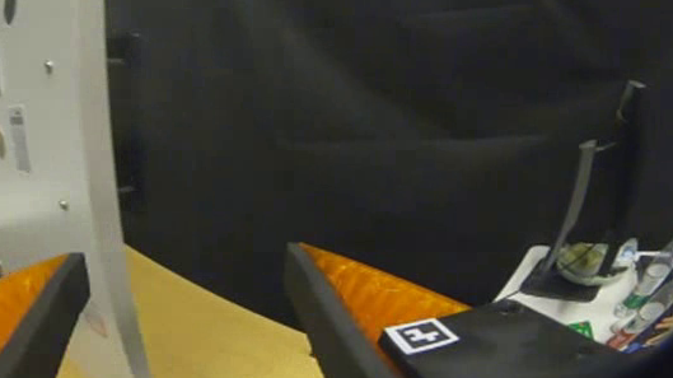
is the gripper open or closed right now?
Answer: The gripper is open.
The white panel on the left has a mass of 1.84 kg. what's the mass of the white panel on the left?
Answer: 1.84 kg
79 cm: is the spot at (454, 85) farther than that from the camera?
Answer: yep
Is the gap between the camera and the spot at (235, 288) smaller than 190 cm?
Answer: yep
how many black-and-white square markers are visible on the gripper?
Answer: There is one marker visible.
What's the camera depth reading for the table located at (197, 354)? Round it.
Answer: 64 cm
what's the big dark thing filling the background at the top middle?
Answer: A black curtain or sheet
